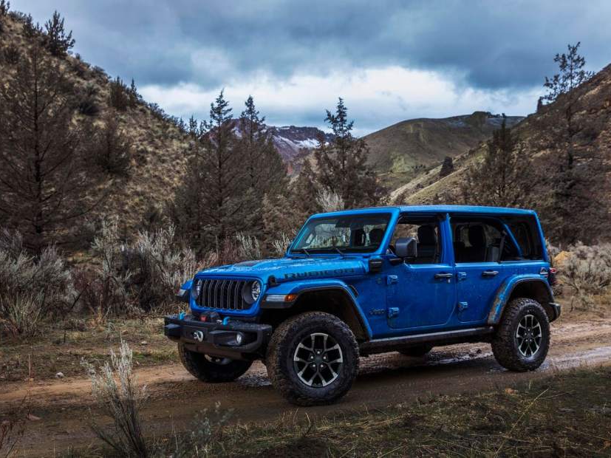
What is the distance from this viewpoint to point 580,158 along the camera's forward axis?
33835 millimetres

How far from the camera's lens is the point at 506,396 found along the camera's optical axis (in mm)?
5092

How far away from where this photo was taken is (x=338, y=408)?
16.7 ft

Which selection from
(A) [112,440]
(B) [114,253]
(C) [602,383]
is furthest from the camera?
(B) [114,253]

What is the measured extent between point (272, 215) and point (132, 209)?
46.8 ft

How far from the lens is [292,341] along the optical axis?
5034 millimetres

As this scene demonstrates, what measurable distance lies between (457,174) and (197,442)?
6846cm

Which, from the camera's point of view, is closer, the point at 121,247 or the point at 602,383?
the point at 602,383

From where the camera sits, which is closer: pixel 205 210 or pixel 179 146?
pixel 205 210

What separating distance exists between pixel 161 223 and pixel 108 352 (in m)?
19.1

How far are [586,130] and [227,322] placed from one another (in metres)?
36.0

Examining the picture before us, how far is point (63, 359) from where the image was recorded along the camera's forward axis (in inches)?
284

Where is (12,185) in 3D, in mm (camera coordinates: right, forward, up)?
(-9470, 17583, 1420)

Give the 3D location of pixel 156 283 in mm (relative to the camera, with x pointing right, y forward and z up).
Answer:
(-3056, 11263, -1116)

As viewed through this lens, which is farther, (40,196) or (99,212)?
(99,212)

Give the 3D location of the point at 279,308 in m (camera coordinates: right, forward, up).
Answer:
(-0.24, 5.09, -0.73)

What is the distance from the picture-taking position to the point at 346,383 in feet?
17.2

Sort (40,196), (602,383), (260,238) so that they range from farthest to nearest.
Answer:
(260,238), (40,196), (602,383)

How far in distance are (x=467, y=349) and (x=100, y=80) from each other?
41.7m

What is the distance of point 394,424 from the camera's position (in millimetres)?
4304

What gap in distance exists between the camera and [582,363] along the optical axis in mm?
7035

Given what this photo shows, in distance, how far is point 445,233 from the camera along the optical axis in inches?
261

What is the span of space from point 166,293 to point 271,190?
19.3 meters
